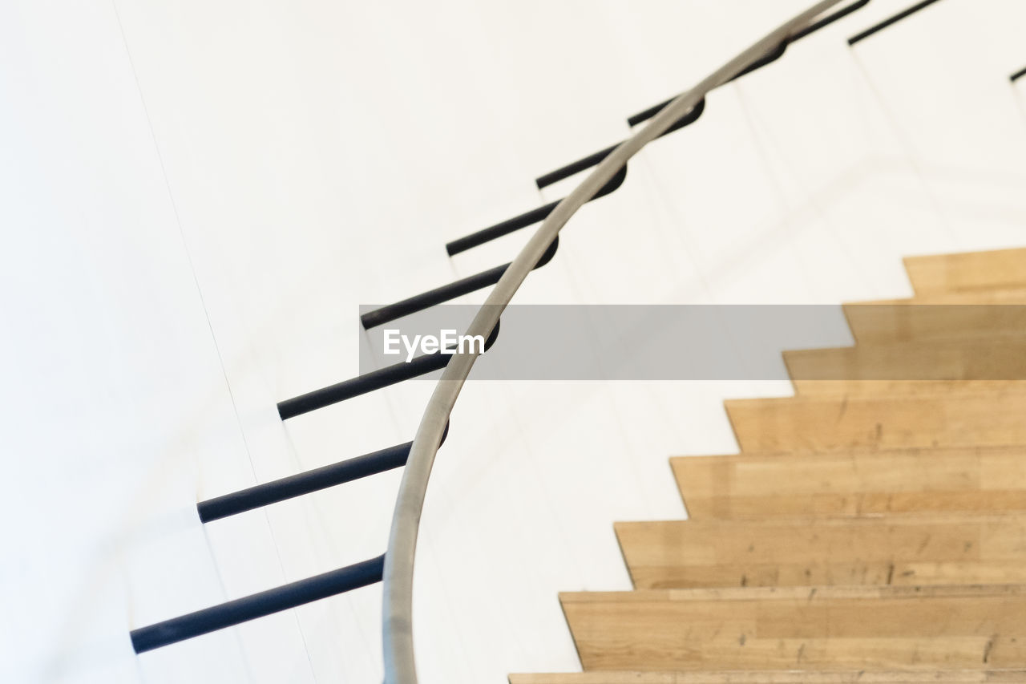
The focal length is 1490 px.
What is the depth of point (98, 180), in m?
2.307
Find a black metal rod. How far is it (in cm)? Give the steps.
Location: (256, 605)
Edges: (131, 644), (384, 564)
Apparent span = sqrt((384 - 131)**2 + (644 - 564)**2) = 265 px
Physical span ~ 38.0 cm
Depth = focal length * physical span / apparent span = 1490 * 38.0 / 265 = 213.7 cm
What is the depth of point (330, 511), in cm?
259.7
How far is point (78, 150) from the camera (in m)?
2.283
